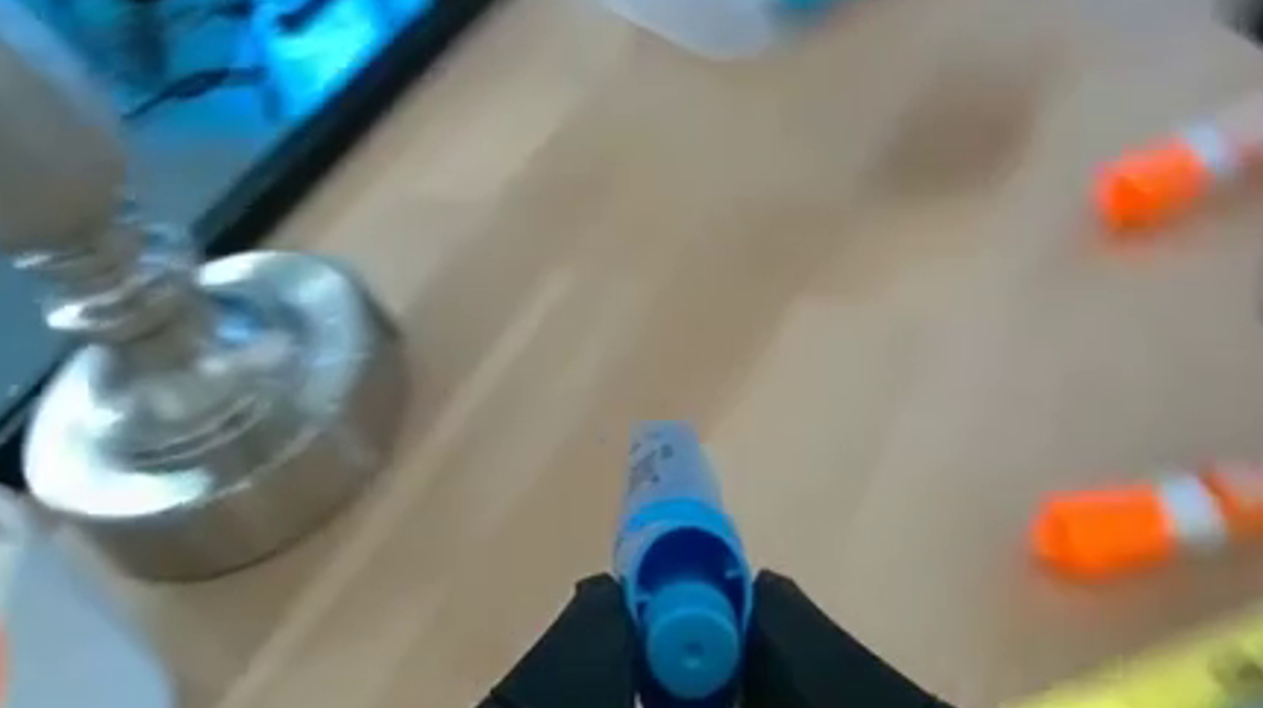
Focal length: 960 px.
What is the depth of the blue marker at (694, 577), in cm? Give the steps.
True size: about 1.3 cm
Endpoints: (625, 593), (748, 566)
Apparent size = sqrt((748 - 625)^2 + (593 - 566)^2) = 126 px
Distance from the camera = focal length * true size / apparent size = 960 * 1.3 / 126 = 9.9 cm
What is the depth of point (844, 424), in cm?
28.6
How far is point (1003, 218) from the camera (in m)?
0.321
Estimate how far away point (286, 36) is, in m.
2.468
